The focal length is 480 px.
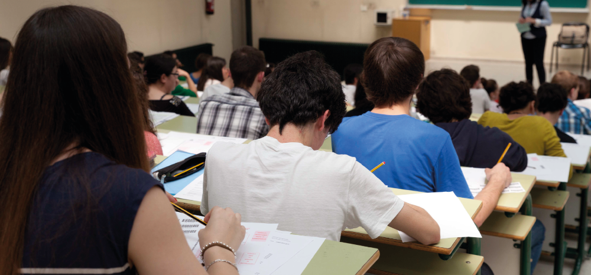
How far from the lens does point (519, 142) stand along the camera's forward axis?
8.56 ft

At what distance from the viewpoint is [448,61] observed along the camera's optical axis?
809cm

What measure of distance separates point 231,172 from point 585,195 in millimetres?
2336

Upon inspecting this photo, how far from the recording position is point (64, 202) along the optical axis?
0.75m

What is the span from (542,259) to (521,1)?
19.1ft

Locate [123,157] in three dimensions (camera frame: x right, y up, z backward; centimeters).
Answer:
(-31, -4, -86)

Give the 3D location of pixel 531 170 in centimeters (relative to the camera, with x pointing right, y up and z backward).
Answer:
(112, -16, -225)

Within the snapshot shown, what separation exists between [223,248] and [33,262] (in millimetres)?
335

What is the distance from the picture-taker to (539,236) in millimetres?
2420

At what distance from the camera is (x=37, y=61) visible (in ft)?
2.56

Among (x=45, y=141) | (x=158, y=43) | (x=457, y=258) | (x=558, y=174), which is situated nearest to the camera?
(x=45, y=141)

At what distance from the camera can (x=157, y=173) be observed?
1837 mm

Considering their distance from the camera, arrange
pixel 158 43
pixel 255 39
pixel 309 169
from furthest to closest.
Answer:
pixel 255 39, pixel 158 43, pixel 309 169

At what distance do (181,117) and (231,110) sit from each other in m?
0.62

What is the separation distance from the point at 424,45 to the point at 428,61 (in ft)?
1.17

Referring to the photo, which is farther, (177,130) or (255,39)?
(255,39)

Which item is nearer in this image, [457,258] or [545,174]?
[457,258]

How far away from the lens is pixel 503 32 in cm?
775

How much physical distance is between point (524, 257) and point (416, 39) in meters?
6.20

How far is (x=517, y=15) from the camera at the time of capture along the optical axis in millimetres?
7570

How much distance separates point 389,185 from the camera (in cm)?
170

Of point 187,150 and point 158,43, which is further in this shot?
point 158,43

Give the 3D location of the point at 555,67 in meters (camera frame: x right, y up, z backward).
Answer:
(4.07, 1.09, -7.44)
